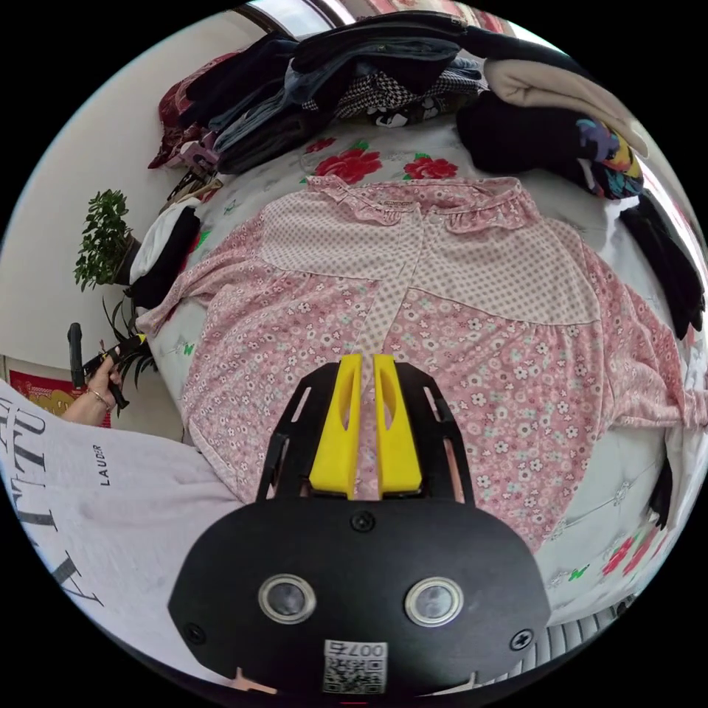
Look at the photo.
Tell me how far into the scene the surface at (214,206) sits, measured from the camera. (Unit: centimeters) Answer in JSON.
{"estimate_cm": 43.1}
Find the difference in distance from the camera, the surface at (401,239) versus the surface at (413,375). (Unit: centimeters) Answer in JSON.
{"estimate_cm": 11.2}
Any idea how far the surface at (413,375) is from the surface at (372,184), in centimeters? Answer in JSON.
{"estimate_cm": 28.9}
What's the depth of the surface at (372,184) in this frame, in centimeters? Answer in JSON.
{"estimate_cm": 23.1}
